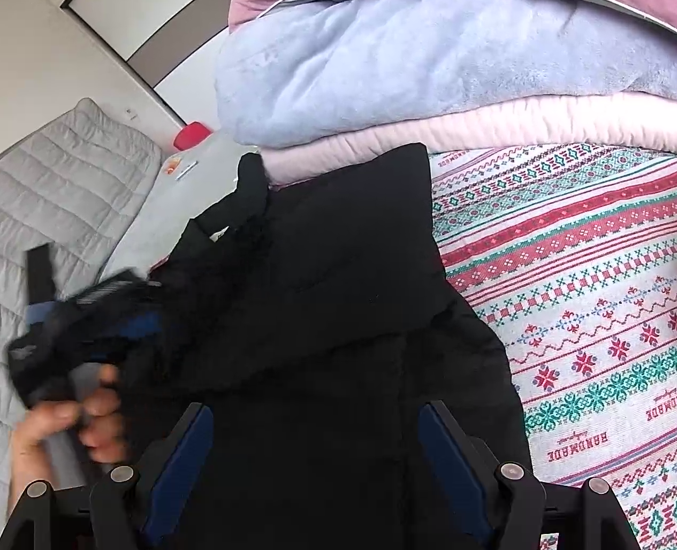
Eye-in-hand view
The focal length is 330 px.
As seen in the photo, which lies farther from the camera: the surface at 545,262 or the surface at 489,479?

surface at 545,262

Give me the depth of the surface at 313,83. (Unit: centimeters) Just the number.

37.3

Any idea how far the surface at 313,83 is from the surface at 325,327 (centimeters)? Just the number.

31.7

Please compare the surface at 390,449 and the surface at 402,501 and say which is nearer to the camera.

surface at 402,501

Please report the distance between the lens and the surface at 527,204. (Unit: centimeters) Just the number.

25.3

